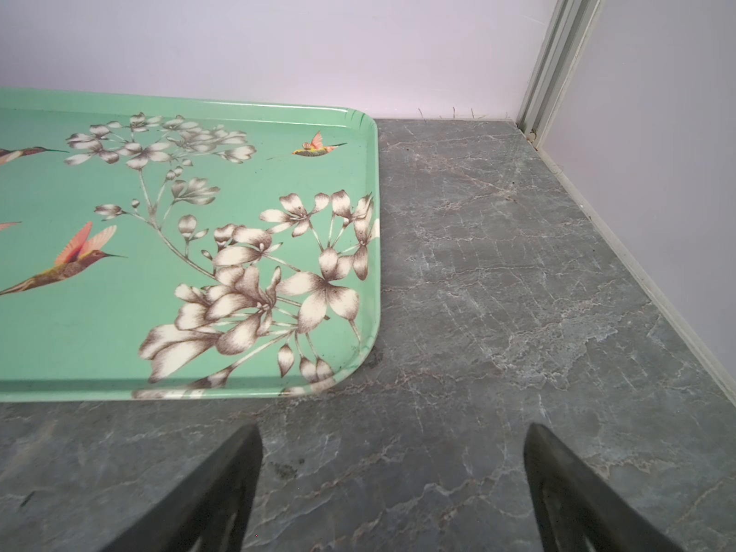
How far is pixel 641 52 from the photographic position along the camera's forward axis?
26.9 cm

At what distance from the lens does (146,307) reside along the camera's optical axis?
205mm

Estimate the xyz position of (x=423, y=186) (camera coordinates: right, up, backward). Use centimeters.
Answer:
(5.6, 8.3, -29.8)

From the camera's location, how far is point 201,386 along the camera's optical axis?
177 mm

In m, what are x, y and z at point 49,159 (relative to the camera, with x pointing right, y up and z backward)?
(-0.283, 0.098, -0.297)

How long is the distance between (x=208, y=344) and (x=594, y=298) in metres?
0.26

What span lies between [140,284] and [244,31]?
0.951 ft

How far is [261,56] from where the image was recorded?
36.3cm

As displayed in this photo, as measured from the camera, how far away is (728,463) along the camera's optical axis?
155 mm

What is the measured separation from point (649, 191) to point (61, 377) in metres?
0.44

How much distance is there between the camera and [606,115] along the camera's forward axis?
0.31 m

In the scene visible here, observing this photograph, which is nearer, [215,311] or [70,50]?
[215,311]

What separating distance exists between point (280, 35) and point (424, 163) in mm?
216

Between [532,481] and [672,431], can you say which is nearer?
[532,481]

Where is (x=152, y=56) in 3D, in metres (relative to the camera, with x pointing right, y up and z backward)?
(-0.238, 0.229, -0.357)

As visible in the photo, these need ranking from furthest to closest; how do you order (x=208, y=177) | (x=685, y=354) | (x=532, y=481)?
(x=208, y=177)
(x=685, y=354)
(x=532, y=481)

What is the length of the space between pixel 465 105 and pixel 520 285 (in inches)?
11.83

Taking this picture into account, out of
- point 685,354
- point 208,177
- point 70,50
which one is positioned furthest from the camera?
point 70,50

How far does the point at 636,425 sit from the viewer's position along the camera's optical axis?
0.547ft

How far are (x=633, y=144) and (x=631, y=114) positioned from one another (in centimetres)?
3.0

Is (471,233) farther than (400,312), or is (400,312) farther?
(471,233)

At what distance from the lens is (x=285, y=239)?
0.24 meters

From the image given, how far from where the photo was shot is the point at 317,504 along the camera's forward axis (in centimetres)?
14.8
